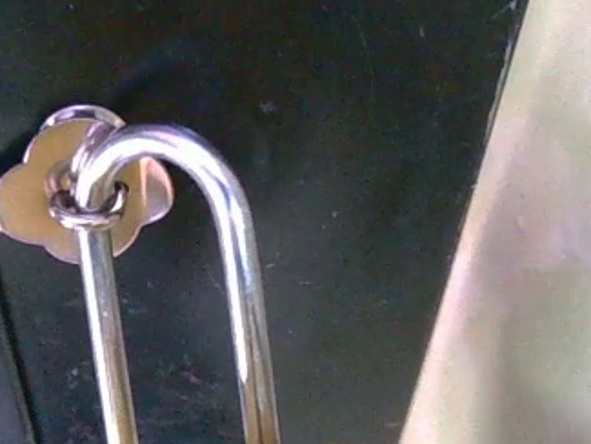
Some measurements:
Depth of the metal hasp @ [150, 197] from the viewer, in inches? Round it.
4 inches

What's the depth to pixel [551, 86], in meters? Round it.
0.09 meters

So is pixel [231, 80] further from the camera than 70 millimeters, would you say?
yes

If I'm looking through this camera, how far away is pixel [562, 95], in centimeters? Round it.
8 centimeters

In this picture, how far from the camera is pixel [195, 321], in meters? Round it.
0.11 meters

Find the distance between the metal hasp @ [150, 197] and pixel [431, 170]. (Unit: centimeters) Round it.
4 centimeters

